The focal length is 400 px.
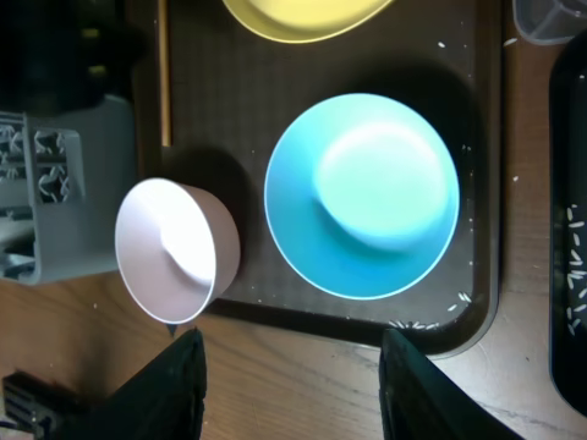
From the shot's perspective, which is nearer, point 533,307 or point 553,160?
point 553,160

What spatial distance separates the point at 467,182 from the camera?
240 millimetres

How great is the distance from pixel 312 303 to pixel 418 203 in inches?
4.47

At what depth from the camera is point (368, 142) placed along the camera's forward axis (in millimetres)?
262

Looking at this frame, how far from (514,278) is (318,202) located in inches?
5.15

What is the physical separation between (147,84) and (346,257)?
0.824 feet

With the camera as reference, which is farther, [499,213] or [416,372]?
[499,213]

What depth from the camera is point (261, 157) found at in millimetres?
315

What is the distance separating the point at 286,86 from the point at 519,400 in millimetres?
259

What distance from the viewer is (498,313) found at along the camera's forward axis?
241mm

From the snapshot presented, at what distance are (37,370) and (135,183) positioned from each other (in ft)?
1.197

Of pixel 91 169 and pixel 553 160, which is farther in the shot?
pixel 91 169

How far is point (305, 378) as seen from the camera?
0.323 meters

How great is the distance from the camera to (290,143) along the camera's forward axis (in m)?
0.254

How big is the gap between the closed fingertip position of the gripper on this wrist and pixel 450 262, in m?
0.186

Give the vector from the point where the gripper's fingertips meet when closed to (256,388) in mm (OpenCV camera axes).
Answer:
(-32, 115, 256)

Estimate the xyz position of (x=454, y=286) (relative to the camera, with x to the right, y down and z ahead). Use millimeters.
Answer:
(101, 42, 252)

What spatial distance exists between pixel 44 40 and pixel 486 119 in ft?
0.803

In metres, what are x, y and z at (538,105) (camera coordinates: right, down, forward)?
(0.134, -0.063, 0.218)

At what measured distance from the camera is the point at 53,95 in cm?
21.4

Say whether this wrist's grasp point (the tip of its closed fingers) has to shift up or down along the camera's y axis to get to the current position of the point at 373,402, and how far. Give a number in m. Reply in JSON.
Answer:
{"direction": "down", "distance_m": 0.101}

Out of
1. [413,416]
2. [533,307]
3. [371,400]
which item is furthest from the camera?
[371,400]

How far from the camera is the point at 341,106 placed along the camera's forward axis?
240mm

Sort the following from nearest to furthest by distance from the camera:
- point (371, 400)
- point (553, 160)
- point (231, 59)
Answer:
point (553, 160) → point (371, 400) → point (231, 59)

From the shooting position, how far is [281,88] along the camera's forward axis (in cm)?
29.8

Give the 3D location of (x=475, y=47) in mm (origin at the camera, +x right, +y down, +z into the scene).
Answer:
(105, -100, 229)

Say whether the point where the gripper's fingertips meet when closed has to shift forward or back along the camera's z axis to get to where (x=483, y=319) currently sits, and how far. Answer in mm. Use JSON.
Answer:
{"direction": "forward", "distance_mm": 143}
